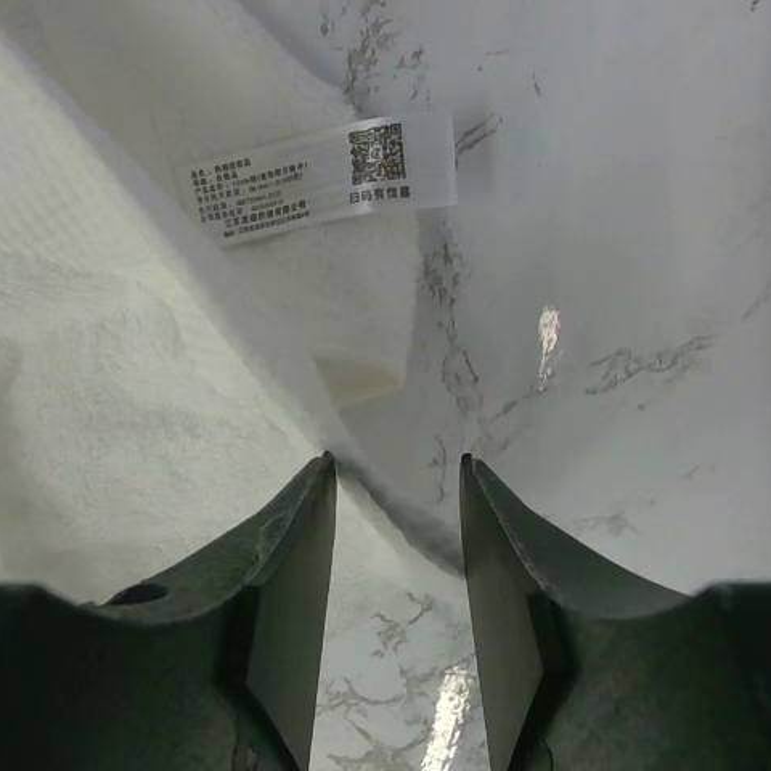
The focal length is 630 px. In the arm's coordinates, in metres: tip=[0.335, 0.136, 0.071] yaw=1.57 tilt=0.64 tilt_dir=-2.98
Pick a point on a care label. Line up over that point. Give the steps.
Care label: pixel (383, 164)
Where the gripper would land: (420, 406)
Error right in the image ≈ -0.008 m
Error up in the image ≈ 0.074 m
Image right, in the arm's axes = (cos(yaw), sin(yaw)) = (cos(1.57), sin(1.57)) = (0.001, 1.000)
Image up, in the arm's axes = (-sin(yaw), cos(yaw)) = (-1.000, 0.001)
Move = error right × image right + error up × image up = -0.008 × (0.001, 1.000) + 0.074 × (-1.000, 0.001) = (-0.074, -0.008) m
New position = tip + move = (0.335, 0.136) + (-0.074, -0.008) = (0.261, 0.128) m
Distance to move = √((-0.074)² + (-0.008)²) = 0.074 m
Lined up already (within 0.02 m)? 0.074 ≥ 0.02, so no
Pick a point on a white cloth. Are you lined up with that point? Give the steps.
White cloth: pixel (108, 389)
Where the gripper would land: (420, 406)
Error right in the image ≈ -0.100 m
Error up in the image ≈ 0.008 m
Image right, in the arm's axes = (cos(yaw), sin(yaw)) = (cos(1.57), sin(1.57)) = (0.001, 1.000)
Image up, in the arm's axes = (-sin(yaw), cos(yaw)) = (-1.000, 0.001)
Move = error right × image right + error up × image up = -0.100 × (0.001, 1.000) + 0.008 × (-1.000, 0.001) = (-0.008, -0.100) m
New position = tip + move = (0.335, 0.136) + (-0.008, -0.100) = (0.327, 0.036) m
Distance to move = √((-0.008)² + (-0.100)²) = 0.100 m
Lined up (within 0.02 m)? 0.100 ≥ 0.02, so no
